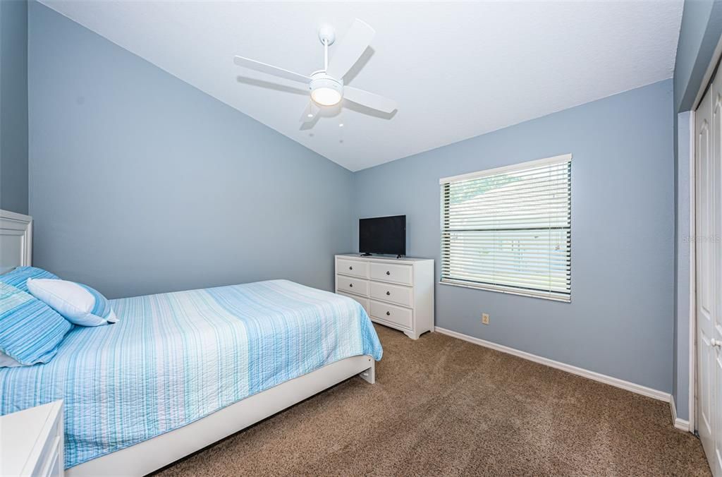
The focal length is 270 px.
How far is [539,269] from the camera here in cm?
257

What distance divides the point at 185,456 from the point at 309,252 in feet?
8.96

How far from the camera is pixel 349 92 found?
5.96ft

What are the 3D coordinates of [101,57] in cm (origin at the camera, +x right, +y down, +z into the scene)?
(-239, -166, 249)

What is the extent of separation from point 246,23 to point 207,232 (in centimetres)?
207

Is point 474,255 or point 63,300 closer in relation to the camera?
point 63,300

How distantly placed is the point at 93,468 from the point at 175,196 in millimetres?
2381

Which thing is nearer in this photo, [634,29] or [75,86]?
[634,29]

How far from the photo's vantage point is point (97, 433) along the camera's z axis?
3.79 ft

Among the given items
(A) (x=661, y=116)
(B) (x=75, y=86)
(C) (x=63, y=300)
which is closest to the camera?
(C) (x=63, y=300)

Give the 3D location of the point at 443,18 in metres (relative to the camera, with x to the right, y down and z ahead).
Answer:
(0.52, -1.39, 1.71)

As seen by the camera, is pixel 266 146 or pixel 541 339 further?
pixel 266 146

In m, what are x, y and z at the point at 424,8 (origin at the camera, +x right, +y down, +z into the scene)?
(0.39, -1.41, 1.67)

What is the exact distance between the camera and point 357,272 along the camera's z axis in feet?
12.6

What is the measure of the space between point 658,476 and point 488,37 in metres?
2.64

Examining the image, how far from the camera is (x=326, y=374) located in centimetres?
194

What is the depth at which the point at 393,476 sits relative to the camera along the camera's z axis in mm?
1366

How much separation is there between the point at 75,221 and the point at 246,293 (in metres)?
1.62

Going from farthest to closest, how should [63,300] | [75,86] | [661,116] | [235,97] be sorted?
[235,97]
[75,86]
[661,116]
[63,300]

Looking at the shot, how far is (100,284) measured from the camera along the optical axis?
8.25ft

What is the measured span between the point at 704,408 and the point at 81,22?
5280 millimetres

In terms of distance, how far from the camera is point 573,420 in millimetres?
1769

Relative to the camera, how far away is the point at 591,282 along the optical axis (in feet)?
7.41
